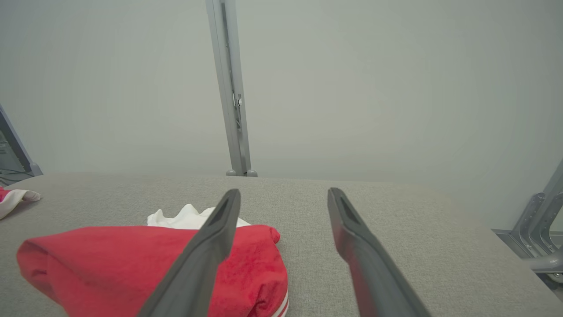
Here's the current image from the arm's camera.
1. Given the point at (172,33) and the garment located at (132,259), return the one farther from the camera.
The point at (172,33)
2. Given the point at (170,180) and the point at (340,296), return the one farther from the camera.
The point at (170,180)
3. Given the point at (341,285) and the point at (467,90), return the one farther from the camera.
The point at (467,90)
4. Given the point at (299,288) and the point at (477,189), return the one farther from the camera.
The point at (477,189)
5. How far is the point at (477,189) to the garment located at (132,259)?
927 millimeters
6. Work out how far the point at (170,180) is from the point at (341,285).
410 millimeters
